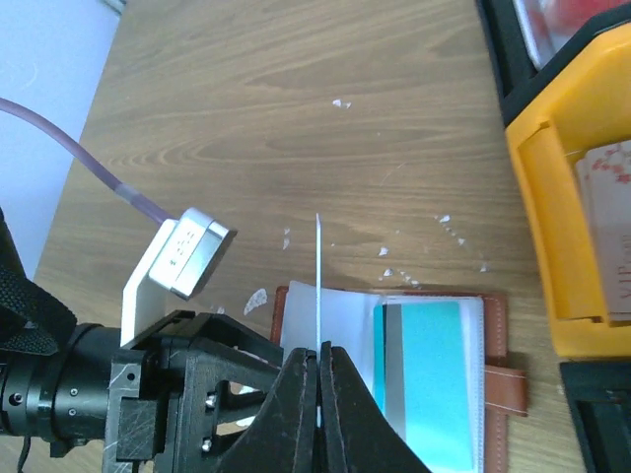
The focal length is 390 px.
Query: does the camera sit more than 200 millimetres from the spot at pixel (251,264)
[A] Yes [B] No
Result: A
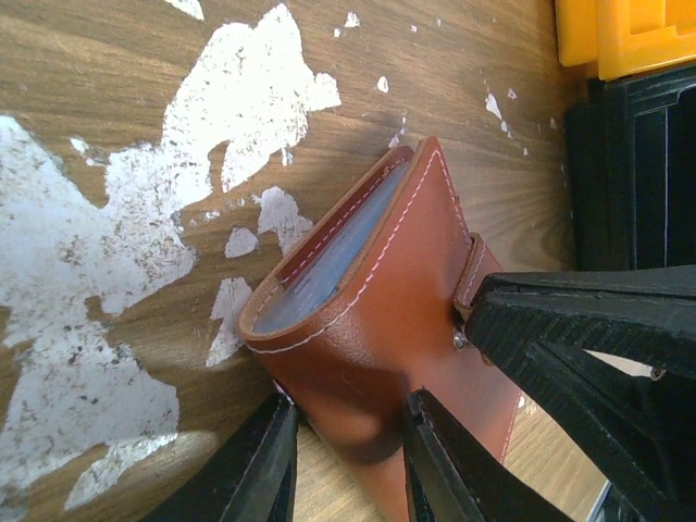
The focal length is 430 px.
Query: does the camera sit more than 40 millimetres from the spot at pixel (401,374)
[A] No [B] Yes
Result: B
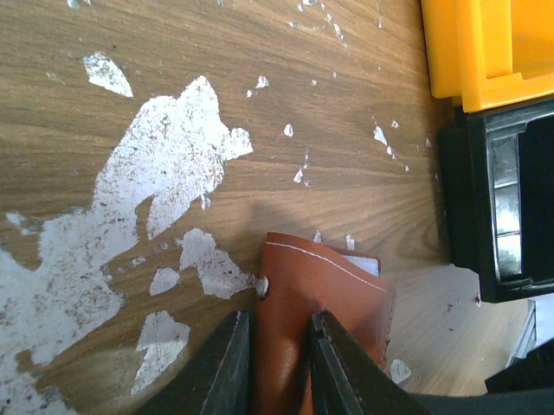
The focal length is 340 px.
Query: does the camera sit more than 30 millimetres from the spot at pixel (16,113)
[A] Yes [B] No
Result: A
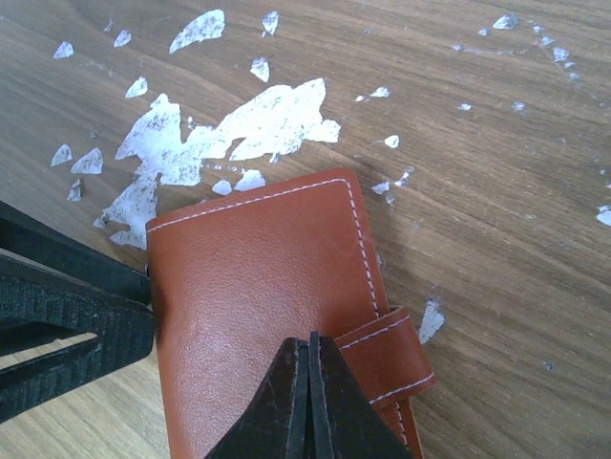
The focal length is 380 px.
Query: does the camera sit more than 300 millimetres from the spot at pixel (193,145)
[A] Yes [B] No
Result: B
